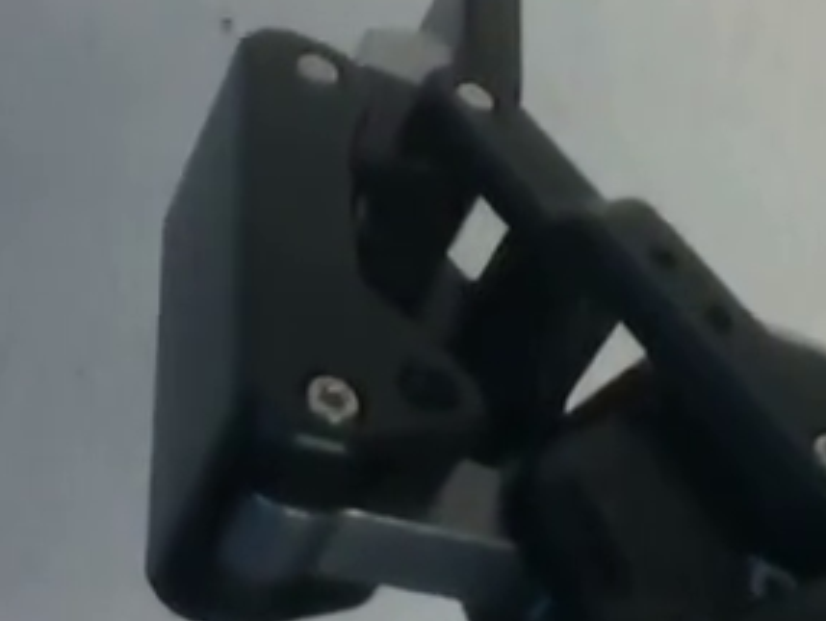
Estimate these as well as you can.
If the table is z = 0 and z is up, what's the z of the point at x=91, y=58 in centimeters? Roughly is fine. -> 0
